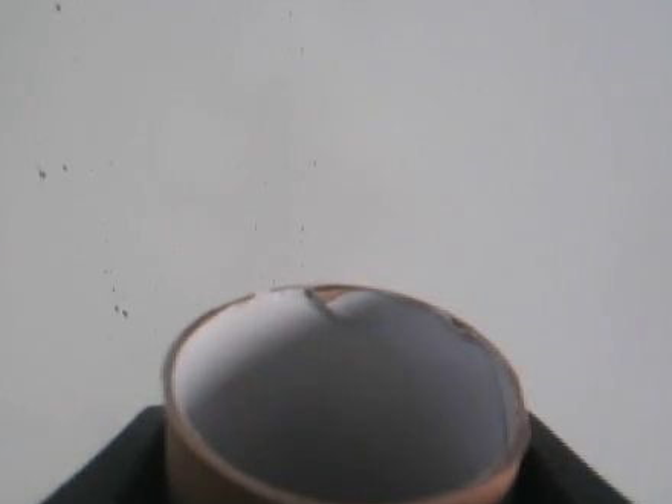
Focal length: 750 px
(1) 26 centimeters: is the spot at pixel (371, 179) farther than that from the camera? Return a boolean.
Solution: true
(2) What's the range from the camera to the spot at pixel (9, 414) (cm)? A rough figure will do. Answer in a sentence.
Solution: The depth is 74 centimeters.
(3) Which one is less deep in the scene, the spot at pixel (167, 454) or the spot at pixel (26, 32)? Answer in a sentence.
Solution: I'd say the spot at pixel (167, 454).
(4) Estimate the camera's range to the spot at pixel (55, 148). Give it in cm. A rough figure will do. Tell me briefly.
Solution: Roughly 63 centimeters.
